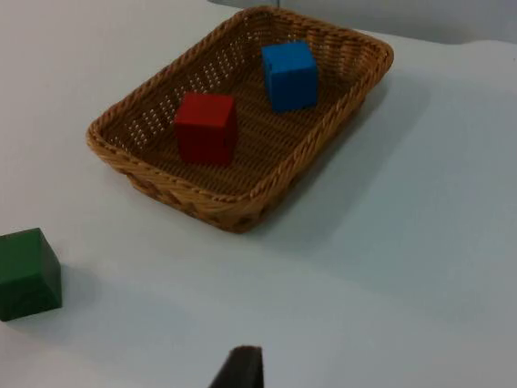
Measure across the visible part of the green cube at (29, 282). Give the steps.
Actual size ≈ 7.0 cm
Edges: (29, 229), (29, 315)
Apparent size = 315 - 229 = 86 px
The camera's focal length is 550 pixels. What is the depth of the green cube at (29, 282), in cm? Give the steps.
Depth = focal length × actual size / apparent size = 550 × 7.0 / 86 = 44.8 cm
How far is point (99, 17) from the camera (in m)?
0.775
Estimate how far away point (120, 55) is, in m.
0.712
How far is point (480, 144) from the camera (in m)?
0.581
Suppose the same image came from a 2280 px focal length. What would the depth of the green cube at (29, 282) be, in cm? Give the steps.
Depth = focal length × actual size / apparent size = 2280 × 7.0 / 86 = 185.6 cm
